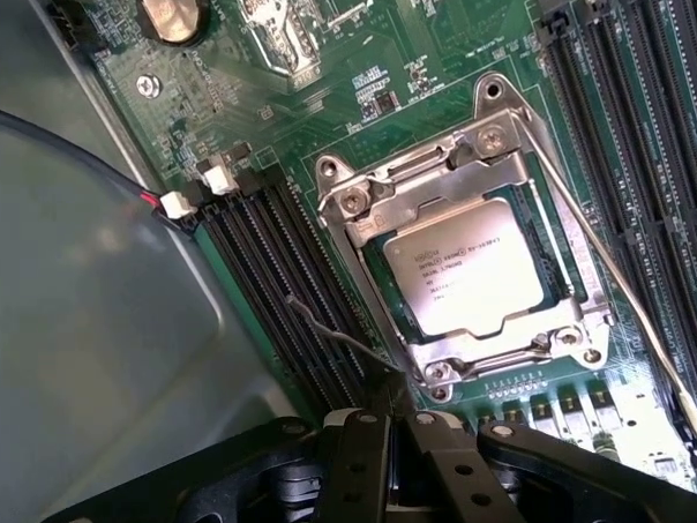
When pixel x=514, y=81 and pixel x=604, y=500 are compared by distance to the camera, the closer is pixel x=604, y=500.
Of pixel x=579, y=141 and pixel x=636, y=367, the one farther from the camera is pixel x=636, y=367.
The camera is separated from the metal retention bracket near x=364, y=188 by 15 centimetres.
The camera is separated from pixel x=81, y=467 by 11 centimetres.
Between pixel x=81, y=467 and the metal retention bracket near x=364, y=188, the distance is 11 centimetres.
